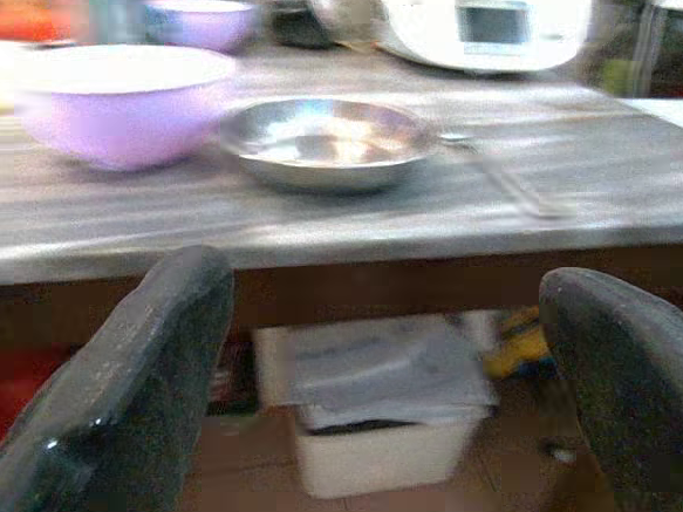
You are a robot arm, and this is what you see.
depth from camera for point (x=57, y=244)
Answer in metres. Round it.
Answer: 0.26 metres
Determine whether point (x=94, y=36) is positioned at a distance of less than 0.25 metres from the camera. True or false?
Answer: false
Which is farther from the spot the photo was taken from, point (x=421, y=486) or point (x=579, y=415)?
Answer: point (x=421, y=486)
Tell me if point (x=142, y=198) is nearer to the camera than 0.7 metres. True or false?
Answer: true
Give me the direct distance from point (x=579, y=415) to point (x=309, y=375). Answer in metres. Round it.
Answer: 0.72 metres
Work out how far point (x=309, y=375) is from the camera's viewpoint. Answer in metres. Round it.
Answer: 0.78 metres
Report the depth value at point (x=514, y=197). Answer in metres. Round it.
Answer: 0.33 metres
